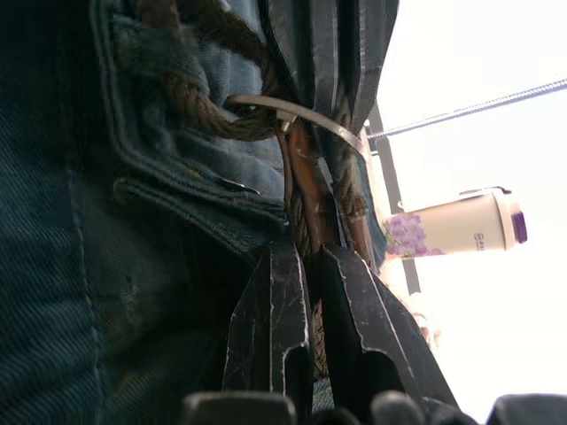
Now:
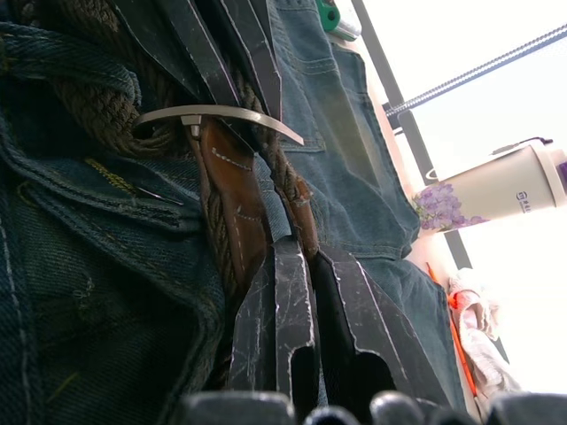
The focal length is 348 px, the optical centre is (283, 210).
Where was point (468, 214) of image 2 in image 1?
[430, 246]
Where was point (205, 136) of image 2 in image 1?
moved
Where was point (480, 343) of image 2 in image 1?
hidden
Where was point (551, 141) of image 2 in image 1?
[510, 192]
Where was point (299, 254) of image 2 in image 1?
on the gripper
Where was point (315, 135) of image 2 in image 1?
hidden
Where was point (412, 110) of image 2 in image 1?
[389, 137]
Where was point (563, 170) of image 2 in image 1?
[516, 219]
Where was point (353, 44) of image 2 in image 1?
hidden
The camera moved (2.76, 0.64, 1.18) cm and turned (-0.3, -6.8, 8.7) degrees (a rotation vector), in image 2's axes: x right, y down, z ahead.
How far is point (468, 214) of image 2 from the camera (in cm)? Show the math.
Match in image 1: (430, 246)
Lens distortion: small
Without the rotation = (430, 246) rotated by (0.3, 6.8, -8.7) degrees = (485, 219)
Parallax in x = 485 - 468 = 17 px
Pixels from centre = 485 - 283 = 202 px
Depth = (focal length * move right - pixels from centre * move ahead) / parallax = (348 * 2.76 - 202 * 1.18) / 17 = (960.48 - 238.36) / 17 = 722.12 / 17 = 42.5 cm
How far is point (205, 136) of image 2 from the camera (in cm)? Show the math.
Match in image 1: it moved, so can't triangulate
Depth by eye ≈ 9.4 cm
